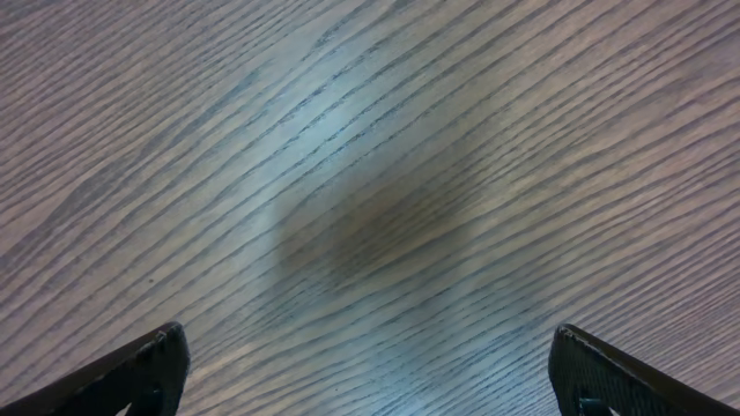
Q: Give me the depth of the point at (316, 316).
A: The point at (316, 316) sits 20.4 cm from the camera.
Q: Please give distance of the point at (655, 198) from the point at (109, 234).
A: The real-world distance between the point at (655, 198) and the point at (109, 234) is approximately 29.2 cm.
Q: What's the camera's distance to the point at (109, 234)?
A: The scene depth at the point at (109, 234) is 19.9 cm.
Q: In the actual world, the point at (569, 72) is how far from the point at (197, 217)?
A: The straight-line distance between the point at (569, 72) and the point at (197, 217) is 20.8 cm.
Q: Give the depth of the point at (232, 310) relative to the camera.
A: The point at (232, 310) sits 20.4 cm from the camera.
